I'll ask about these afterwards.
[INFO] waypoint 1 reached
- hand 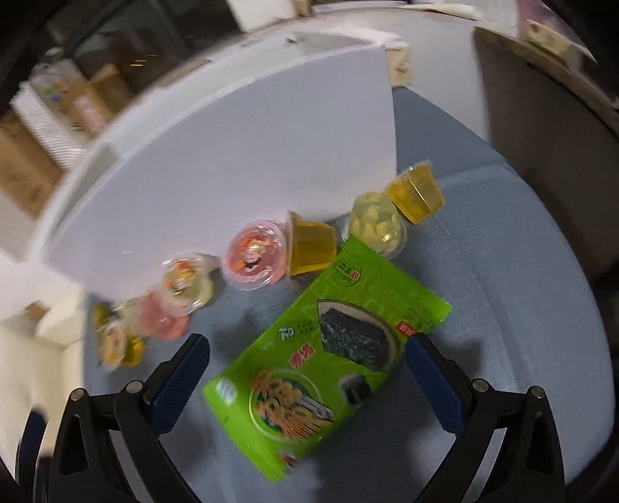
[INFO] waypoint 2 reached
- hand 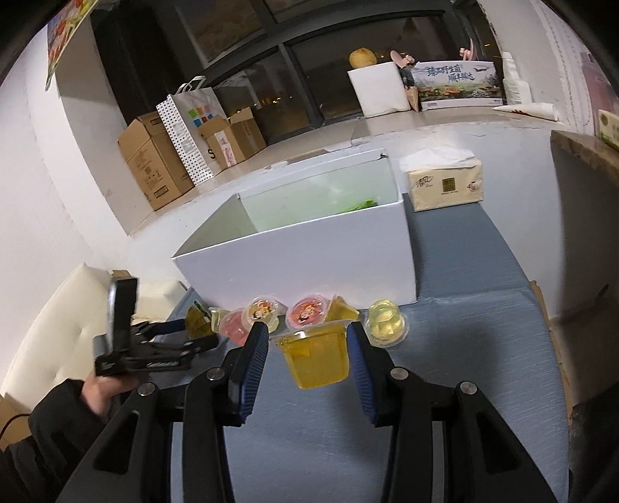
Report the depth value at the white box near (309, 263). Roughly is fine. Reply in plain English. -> Depth: 23 cm.
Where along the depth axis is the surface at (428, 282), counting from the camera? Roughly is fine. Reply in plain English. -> The camera is 25 cm from the surface at (428, 282).
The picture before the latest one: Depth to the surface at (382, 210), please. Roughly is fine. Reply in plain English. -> About 14 cm from the camera.
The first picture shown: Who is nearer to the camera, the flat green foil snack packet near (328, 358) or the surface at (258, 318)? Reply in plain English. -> The flat green foil snack packet near (328, 358), by the look of it.
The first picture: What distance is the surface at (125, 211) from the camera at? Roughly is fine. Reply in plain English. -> Estimated at 11 cm.
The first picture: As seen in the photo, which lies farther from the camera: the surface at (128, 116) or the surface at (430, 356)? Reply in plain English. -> Farther: the surface at (128, 116)
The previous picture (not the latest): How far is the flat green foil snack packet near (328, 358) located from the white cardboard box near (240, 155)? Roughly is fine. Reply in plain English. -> The distance is about 12 cm.
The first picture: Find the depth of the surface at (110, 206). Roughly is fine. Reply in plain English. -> It's 10 cm away.
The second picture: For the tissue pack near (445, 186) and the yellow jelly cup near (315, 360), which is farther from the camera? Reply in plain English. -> The tissue pack is farther.
